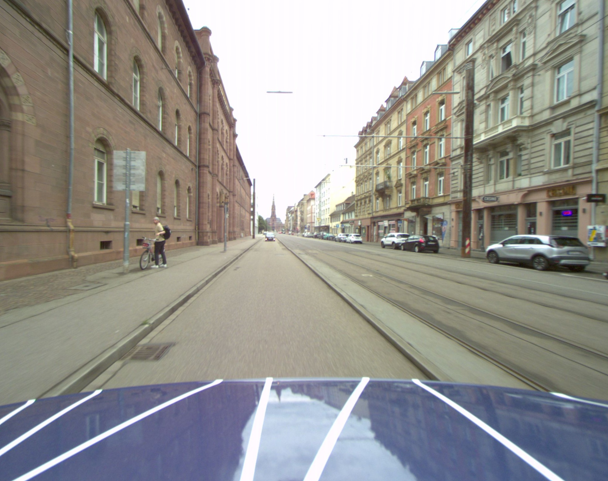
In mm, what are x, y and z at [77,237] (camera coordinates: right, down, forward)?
(-7965, -105, 9025)

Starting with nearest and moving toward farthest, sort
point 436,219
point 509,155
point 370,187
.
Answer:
point 509,155 < point 436,219 < point 370,187

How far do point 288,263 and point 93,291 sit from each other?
9.06m

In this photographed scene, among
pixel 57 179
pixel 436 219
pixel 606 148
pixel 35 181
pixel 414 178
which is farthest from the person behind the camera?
pixel 414 178

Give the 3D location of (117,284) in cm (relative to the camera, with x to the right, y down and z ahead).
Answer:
(-520, 122, 731)

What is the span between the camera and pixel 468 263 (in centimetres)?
1699

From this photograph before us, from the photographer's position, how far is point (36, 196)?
739cm

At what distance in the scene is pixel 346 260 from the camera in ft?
52.7

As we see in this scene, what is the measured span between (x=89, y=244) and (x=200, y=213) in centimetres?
1556

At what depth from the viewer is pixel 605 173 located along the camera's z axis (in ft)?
52.5

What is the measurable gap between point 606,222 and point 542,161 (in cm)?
514

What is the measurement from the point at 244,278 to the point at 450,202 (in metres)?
23.9

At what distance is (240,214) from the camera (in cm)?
6134

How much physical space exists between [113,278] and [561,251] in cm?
1730

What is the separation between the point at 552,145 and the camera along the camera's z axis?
61.7 ft

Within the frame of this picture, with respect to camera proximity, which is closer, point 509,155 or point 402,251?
point 509,155

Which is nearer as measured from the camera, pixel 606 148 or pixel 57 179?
pixel 57 179

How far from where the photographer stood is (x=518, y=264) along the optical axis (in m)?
15.0

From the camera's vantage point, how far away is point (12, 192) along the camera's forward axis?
6.74 metres

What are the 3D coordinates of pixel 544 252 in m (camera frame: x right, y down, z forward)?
(10.15, 0.49, 13.68)

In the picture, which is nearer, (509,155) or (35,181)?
(35,181)

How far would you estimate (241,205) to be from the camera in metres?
62.7

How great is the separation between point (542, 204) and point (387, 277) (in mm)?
14998
